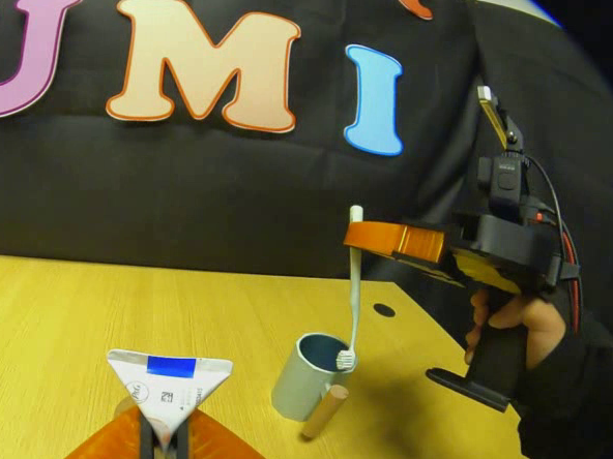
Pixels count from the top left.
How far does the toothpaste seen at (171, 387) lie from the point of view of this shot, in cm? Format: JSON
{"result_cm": 11.3}
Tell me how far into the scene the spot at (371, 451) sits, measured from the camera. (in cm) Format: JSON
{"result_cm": 33.8}
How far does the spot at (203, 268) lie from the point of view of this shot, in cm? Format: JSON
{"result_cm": 67.4}
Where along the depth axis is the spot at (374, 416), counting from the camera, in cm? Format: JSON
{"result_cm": 40.6}
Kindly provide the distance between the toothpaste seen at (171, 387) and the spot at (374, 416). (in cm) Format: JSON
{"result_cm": 40.3}
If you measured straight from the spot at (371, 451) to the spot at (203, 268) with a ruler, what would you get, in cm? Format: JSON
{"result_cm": 52.1}
